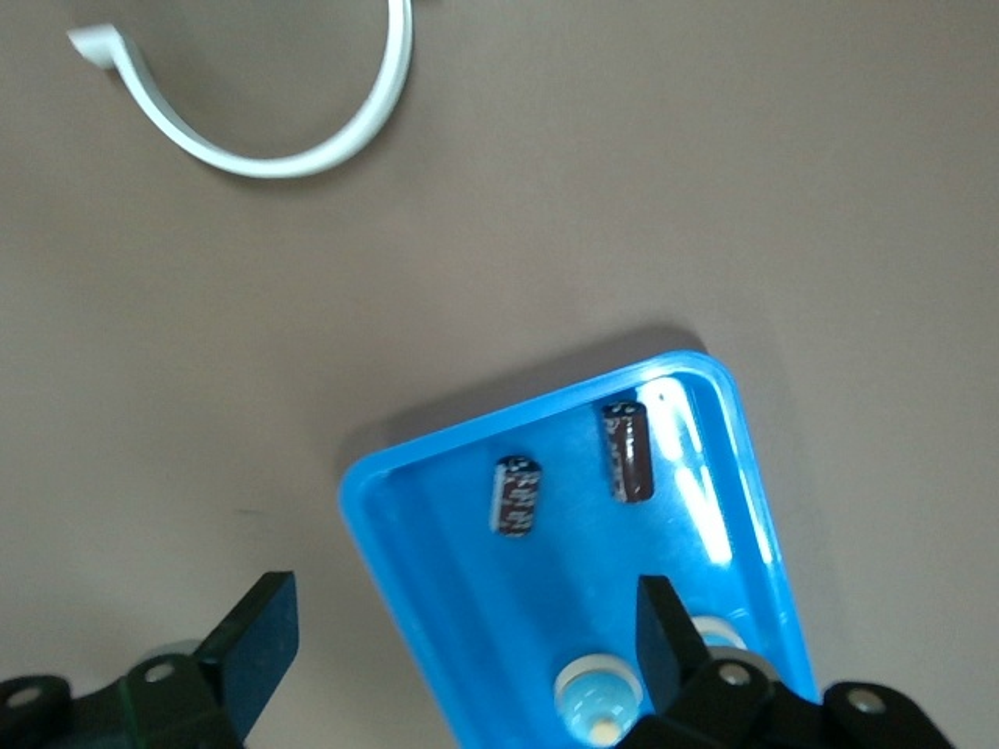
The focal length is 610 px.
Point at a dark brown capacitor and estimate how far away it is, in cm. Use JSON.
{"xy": [626, 417], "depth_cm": 37.8}
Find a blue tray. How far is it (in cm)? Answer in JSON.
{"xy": [494, 612], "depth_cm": 45.2}
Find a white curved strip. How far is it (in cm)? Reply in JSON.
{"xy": [102, 46], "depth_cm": 32.1}
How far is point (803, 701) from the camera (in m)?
0.107
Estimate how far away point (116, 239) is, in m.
0.375
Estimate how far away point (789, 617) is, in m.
0.416
